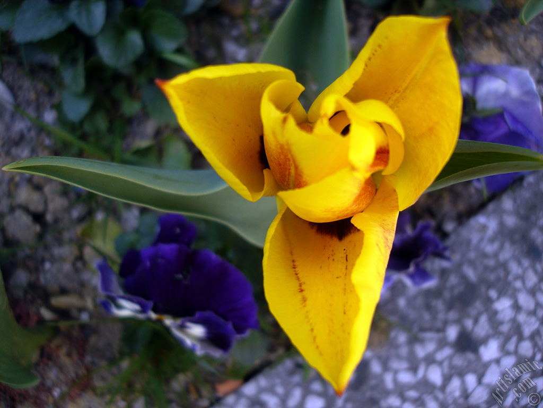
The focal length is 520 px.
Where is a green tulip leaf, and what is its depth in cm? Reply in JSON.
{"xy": [160, 189], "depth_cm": 17.0}
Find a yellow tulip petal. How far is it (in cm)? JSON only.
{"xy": [330, 282], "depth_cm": 14.2}
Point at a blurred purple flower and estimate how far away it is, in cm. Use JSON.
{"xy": [182, 289], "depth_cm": 22.2}
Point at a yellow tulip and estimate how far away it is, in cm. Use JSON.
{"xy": [331, 171], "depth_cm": 13.2}
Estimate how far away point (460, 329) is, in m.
0.30
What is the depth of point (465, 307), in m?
0.30
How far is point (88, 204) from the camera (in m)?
0.29
